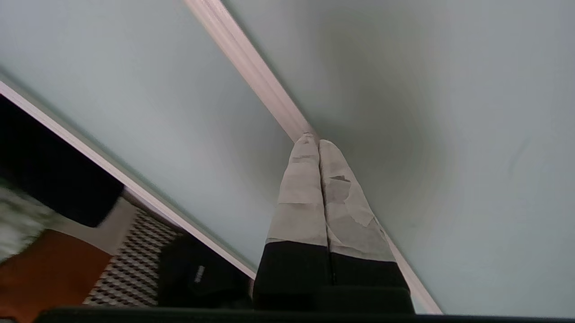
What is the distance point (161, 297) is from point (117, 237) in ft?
0.716

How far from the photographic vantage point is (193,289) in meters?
0.691

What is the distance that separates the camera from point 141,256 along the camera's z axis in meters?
0.833

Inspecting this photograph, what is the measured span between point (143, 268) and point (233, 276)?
324 mm

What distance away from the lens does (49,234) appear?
0.716 m

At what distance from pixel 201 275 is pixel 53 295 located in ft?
1.064

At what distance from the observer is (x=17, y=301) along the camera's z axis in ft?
2.030

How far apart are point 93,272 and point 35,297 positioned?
0.375 ft

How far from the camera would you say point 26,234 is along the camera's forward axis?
666 mm

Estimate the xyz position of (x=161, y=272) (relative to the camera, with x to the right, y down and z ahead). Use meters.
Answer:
(-0.350, 0.301, 0.789)

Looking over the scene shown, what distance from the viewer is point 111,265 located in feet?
2.525

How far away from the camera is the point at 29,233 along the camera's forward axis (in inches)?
26.33

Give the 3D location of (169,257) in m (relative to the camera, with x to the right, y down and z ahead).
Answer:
(-0.337, 0.268, 0.812)

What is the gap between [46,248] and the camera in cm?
69.7

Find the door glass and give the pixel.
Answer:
[157, 112]

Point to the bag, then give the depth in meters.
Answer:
[192, 273], 0.721 meters
